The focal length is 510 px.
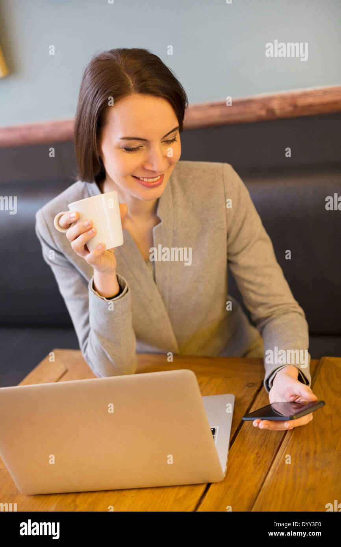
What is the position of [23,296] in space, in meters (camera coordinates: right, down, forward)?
(-0.60, 0.09, 2.11)

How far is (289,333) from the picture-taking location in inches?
46.3

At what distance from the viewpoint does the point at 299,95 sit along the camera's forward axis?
1.76 m

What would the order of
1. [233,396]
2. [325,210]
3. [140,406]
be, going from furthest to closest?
[325,210] > [233,396] > [140,406]

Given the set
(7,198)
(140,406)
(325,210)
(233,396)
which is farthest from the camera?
(7,198)

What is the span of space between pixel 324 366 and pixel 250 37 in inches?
47.7

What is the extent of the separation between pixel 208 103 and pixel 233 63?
160mm

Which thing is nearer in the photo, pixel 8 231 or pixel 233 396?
pixel 233 396

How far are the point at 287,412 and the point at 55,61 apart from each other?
1676 mm

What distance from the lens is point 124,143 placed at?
1.10 meters

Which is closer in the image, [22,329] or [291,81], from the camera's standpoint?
[291,81]

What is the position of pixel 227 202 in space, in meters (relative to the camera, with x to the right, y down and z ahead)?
(0.15, -0.19, 1.33)

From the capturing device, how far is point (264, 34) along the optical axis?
1763 millimetres

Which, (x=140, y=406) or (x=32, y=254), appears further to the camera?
(x=32, y=254)

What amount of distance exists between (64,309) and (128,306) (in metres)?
0.97

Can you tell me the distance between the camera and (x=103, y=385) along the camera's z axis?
749 mm

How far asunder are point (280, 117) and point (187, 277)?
779 mm

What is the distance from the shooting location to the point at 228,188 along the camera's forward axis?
1340 millimetres

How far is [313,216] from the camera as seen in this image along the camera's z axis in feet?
5.53

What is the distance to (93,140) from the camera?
1.18 meters

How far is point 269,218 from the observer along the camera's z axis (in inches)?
68.5

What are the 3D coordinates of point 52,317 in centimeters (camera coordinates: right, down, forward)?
(-48, 18, 211)

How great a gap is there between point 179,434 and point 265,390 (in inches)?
14.4
